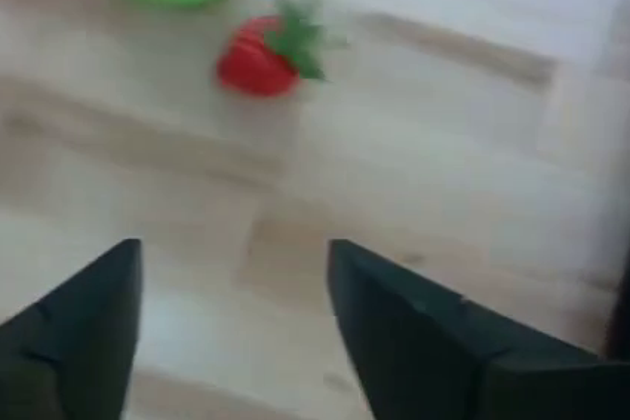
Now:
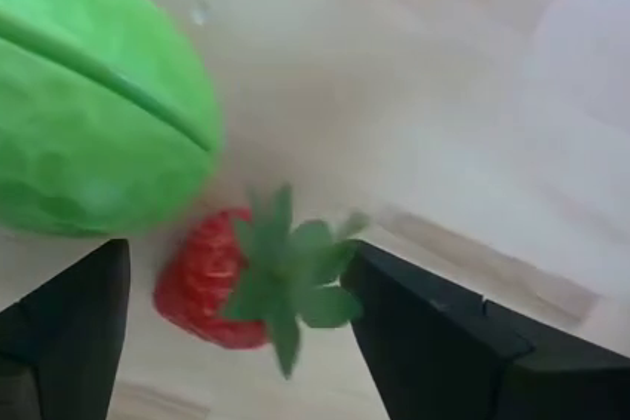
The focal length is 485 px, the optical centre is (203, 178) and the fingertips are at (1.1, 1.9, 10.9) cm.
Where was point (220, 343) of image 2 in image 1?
[261, 94]
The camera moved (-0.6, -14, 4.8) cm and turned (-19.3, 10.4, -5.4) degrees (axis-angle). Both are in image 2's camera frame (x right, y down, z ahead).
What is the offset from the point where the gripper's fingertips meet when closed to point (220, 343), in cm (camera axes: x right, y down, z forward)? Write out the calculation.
In image 1: (261, 94)
Lens distortion: small
With the camera's turn undone = (261, 94) rotated by (19.3, -10.4, 5.4) degrees = (191, -89)
Disparity in y = -89 - 343 = -432 px
Pixels from centre = -89 - 178 = -267 px
Depth = (focal length * move down - pixels from centre * move ahead) / disparity = (485 * (-14) - (-267) * 4.8) / (-432) = (-6790 - (-1281.6)) / (-432) = -5508.4 / (-432) = 12.8 cm
Right of the camera = (x - centre x) * depth / focal length = (220 - 203) * 12.8 / 485 = 0.4 cm
Down from the camera = (y - centre y) * depth / focal length = (343 - 178) * 12.8 / 485 = 4.4 cm
From the fingertips = (right, down, depth) - fingertips = (0.4, 4.4, 12.8) - (1.1, 1.9, 10.9) = (-0.7, 2.5, 1.9) cm
Would closing now pinch that exact spot? no
